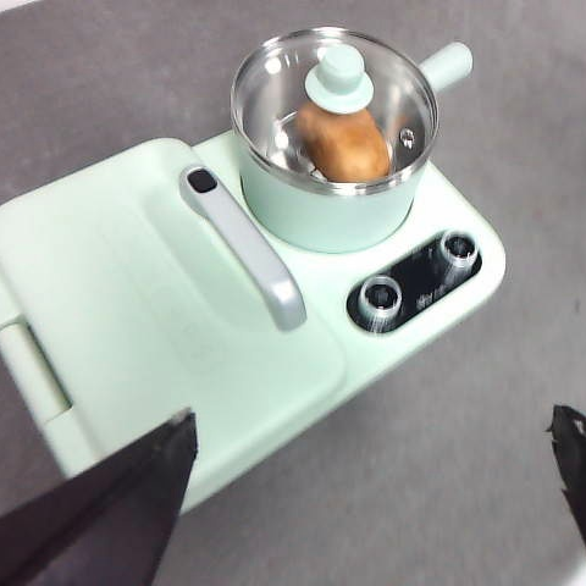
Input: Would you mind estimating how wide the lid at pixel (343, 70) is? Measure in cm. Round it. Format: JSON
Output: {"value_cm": 15}
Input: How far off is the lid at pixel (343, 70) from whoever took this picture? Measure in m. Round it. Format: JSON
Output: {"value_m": 0.38}
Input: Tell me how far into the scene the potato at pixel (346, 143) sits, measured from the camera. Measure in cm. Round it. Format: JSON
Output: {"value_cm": 41}
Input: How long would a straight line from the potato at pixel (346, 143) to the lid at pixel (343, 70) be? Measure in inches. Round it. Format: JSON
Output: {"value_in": 2}
